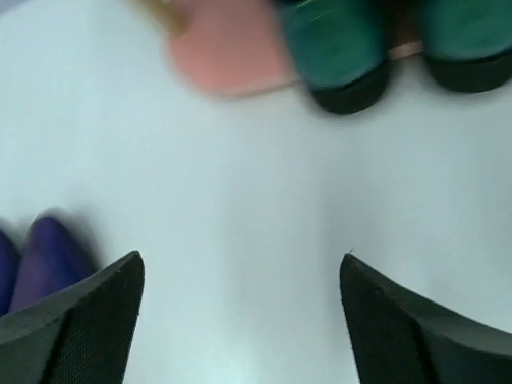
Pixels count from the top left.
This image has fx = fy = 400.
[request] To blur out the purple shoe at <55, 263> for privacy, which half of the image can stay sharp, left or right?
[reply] right
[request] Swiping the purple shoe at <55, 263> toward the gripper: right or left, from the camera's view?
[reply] right
